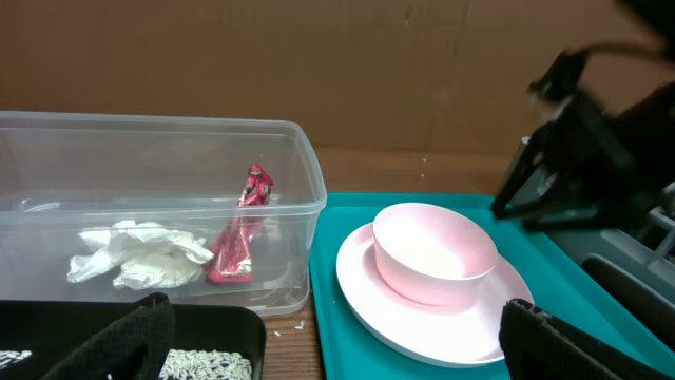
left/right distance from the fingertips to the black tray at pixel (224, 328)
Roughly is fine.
For the black tray at pixel (224, 328): 8 centimetres to the left.
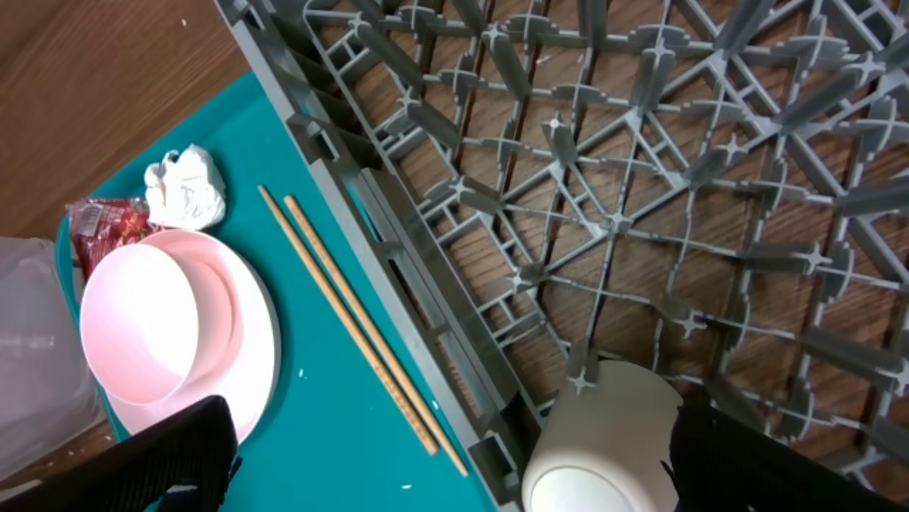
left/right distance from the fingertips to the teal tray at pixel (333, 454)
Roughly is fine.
For the teal tray at pixel (333, 454): 9 centimetres to the left.
